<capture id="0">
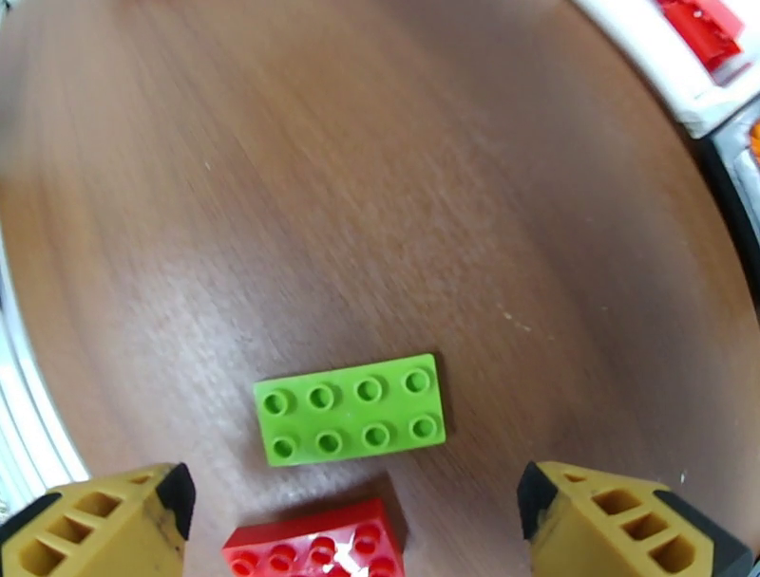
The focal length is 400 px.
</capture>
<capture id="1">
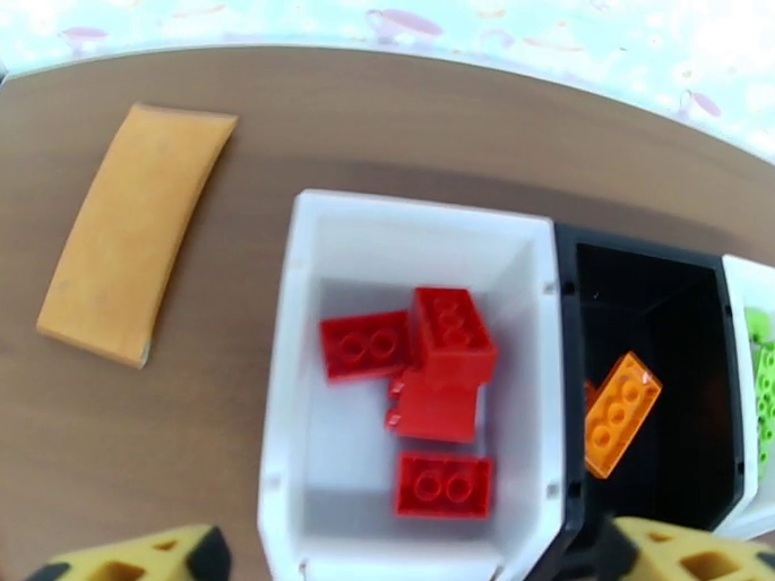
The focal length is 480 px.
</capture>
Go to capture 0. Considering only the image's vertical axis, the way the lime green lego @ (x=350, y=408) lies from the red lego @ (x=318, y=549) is up.
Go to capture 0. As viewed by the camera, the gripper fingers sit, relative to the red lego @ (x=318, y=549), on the right.
